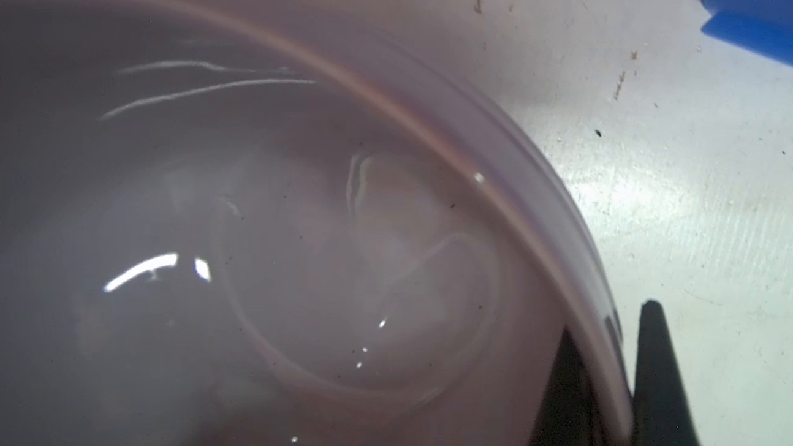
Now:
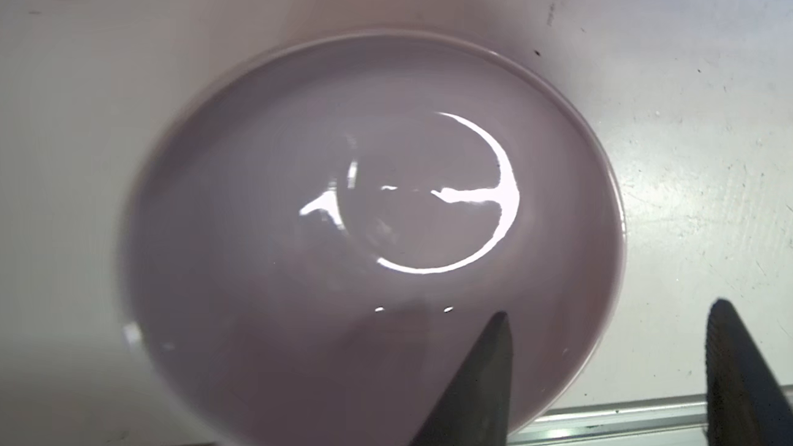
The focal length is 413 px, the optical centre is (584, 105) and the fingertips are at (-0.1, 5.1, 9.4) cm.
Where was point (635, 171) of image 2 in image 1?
[698, 266]
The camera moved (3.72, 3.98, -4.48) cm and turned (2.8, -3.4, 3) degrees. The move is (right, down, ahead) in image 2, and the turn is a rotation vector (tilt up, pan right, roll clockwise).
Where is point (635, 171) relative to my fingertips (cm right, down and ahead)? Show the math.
Match in image 1: (698, 266)
Lens distortion: small
Without the rotation = (698, 266) rotated by (-2.8, 3.4, -3) degrees = (737, 286)
Parallax in y = 286 - 171 = 115 px
Pixels from centre = 286 - 105 = 181 px
Depth = (focal length * move down - pixels from centre * move ahead) / parallax = (413 * 3.98 - 181 * (-4.48)) / 115 = (1643.74 - (-810.88)) / 115 = 2454.62 / 115 = 21.3 cm
Right of the camera: about 2.6 cm
Down from the camera: about 3.2 cm
Offset = (right, down, depth) - fingertips = (2.6, 3.2, 21.3) - (-0.1, 5.1, 9.4) = (2.7, -1.9, 11.9) cm
Between the fingers? no
